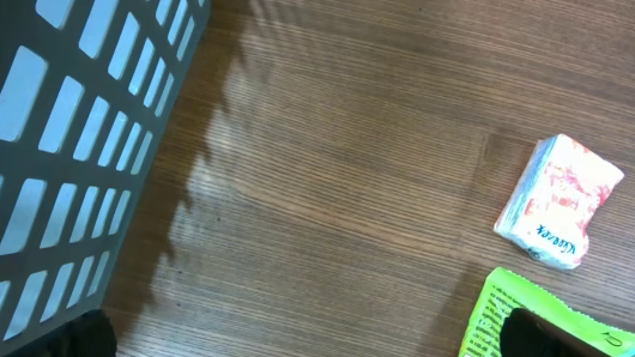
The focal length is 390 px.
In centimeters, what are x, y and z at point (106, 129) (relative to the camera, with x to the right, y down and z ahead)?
(-10.6, -2.4, 19.3)

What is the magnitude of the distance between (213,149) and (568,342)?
0.243 m

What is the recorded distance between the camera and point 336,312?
26.6 centimetres

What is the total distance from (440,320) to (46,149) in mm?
250

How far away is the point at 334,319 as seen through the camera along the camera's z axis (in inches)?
10.44

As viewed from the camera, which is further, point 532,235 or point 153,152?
point 153,152

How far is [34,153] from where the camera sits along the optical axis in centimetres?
14.4

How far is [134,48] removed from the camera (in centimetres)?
19.5

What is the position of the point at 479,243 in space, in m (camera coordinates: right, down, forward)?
(0.114, 0.046, 0.274)

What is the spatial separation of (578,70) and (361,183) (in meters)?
0.183

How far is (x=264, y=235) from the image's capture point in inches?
10.66

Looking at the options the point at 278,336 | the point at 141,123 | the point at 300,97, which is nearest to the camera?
the point at 141,123

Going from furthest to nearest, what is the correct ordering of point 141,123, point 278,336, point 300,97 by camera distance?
1. point 300,97
2. point 278,336
3. point 141,123

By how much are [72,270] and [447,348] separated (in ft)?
0.789

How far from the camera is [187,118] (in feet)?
0.917

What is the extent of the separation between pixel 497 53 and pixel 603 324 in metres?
0.198

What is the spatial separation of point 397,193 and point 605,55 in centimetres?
18.8

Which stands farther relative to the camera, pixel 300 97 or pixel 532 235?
pixel 300 97

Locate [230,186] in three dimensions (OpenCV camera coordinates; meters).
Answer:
(-0.062, 0.006, 0.274)

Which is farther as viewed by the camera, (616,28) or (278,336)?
(616,28)

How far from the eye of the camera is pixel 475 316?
0.257 m

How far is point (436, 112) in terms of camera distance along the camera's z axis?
0.285m

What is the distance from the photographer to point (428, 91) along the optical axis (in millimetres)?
286
